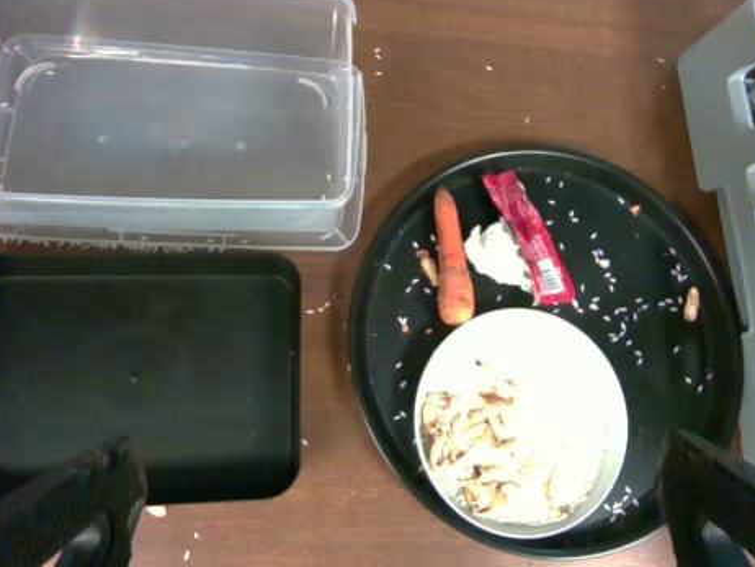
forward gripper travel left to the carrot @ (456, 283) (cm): 33.4
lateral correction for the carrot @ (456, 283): right
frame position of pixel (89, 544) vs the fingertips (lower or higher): lower
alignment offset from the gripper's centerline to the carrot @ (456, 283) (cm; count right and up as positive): [4.4, -13.6]
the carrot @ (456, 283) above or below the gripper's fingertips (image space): above
